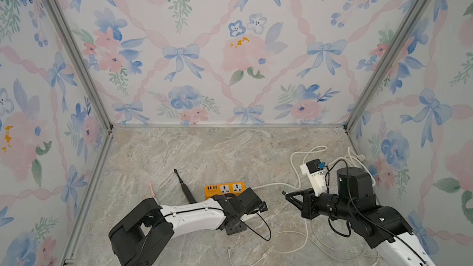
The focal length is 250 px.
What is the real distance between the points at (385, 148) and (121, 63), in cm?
111.8
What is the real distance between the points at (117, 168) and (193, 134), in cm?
37.4
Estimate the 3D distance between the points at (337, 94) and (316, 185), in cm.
65.5
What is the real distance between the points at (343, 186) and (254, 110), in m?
0.697
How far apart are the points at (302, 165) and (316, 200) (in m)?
0.096
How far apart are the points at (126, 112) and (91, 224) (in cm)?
54.4
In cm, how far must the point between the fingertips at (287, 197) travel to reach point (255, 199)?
10.3
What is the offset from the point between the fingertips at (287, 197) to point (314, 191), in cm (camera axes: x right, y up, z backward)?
4.4, 3.0, 9.1
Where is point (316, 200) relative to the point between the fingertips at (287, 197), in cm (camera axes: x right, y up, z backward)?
4.9, 0.9, 9.4
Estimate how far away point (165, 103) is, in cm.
116.6
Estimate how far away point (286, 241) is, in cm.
88.4
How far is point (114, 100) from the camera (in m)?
1.152
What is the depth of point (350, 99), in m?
1.149
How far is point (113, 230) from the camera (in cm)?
50.0
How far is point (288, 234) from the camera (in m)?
0.899
